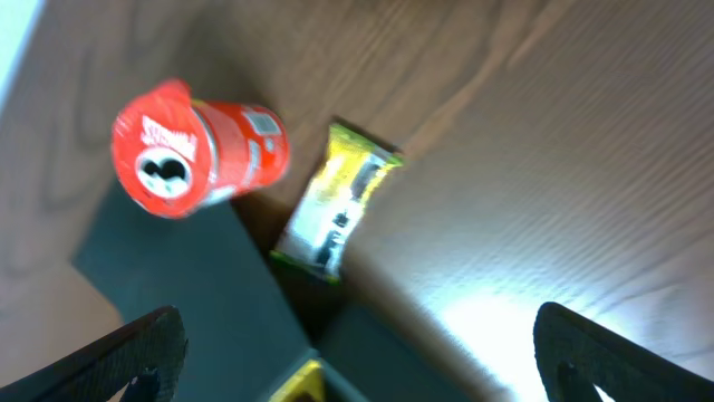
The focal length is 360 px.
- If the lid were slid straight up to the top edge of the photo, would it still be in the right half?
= no
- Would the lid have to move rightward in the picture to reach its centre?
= yes
